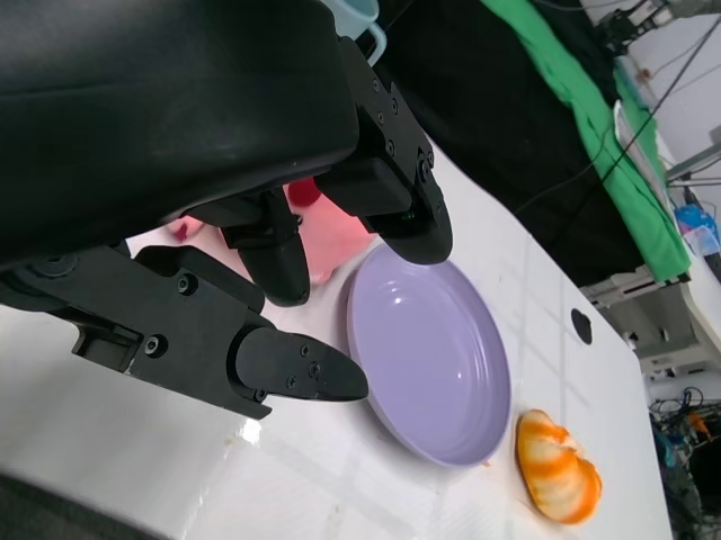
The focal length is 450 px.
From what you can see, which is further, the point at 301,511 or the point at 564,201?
the point at 564,201

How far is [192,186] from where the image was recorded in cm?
6.3

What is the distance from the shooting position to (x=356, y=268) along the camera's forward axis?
386mm

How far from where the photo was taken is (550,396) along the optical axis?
53.0cm

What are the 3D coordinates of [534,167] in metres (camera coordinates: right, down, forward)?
(0.327, -0.201, 0.869)

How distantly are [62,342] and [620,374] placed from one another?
75.5cm

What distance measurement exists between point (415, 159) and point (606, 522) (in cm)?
55.0

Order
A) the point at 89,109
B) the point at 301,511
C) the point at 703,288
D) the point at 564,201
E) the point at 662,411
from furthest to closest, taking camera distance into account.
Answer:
the point at 662,411 > the point at 703,288 > the point at 564,201 > the point at 301,511 > the point at 89,109

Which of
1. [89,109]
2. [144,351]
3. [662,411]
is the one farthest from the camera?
[662,411]

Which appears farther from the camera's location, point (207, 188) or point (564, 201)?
point (564, 201)

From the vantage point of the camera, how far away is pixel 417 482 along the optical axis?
0.341 m

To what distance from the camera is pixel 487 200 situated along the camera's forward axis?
631 millimetres

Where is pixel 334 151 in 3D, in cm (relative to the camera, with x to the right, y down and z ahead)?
(-0.6, -2.2, 8.4)

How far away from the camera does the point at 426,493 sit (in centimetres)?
34.3

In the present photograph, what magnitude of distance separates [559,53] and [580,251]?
40.6 centimetres

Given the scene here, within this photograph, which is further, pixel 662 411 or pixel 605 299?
pixel 662 411

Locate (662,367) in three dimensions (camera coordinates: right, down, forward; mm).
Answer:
(796, 262, 1189)

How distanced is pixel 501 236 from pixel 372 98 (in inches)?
20.99

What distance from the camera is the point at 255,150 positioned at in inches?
2.70

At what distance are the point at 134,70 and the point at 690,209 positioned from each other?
158.7 centimetres

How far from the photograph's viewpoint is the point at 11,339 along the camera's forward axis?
0.617ft

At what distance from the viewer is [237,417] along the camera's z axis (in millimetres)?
252

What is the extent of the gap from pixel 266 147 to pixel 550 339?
59.2 centimetres
